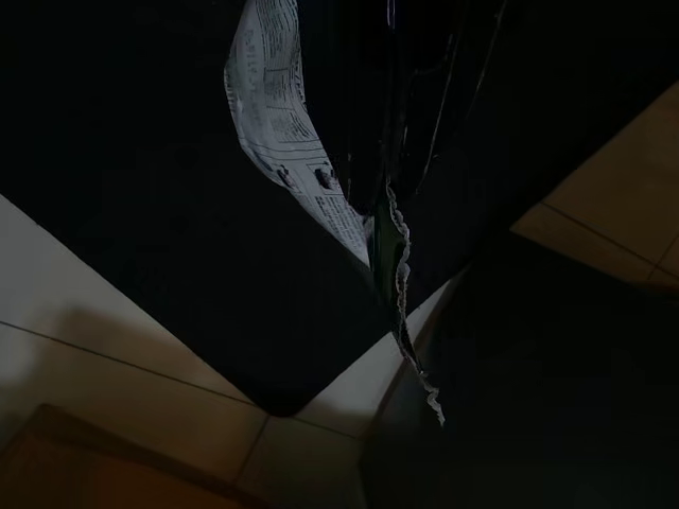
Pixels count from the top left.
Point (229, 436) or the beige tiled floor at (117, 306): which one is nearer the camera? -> When point (229, 436) and the beige tiled floor at (117, 306) are compared by distance to the camera, the closer is the beige tiled floor at (117, 306).
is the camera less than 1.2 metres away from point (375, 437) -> Yes
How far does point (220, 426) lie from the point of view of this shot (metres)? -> The depth of point (220, 426) is 0.811 metres.
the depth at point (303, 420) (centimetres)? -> Relative to the camera, point (303, 420) sits at a depth of 83.5 centimetres.
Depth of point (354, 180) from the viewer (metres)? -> Point (354, 180) has a depth from the camera of 0.085 metres.
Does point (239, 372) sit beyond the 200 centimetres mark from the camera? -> No
